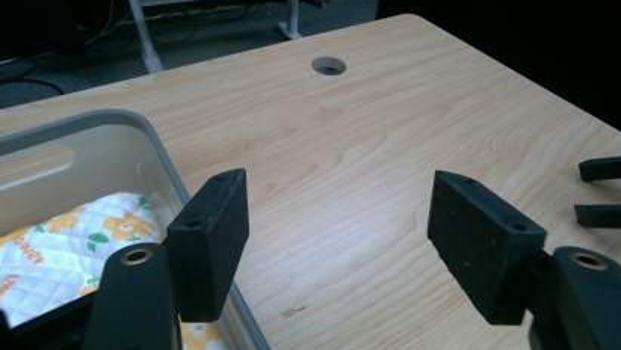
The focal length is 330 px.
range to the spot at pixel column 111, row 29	164 cm
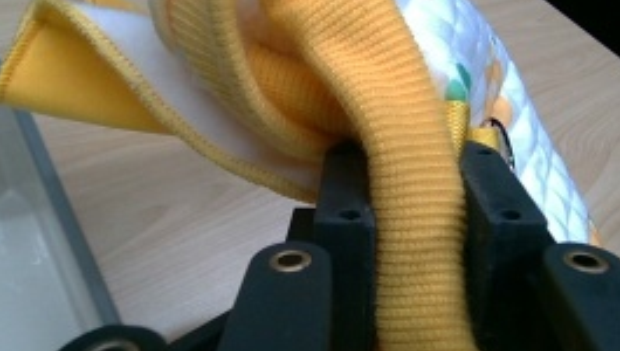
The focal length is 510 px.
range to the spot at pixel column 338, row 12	9 cm
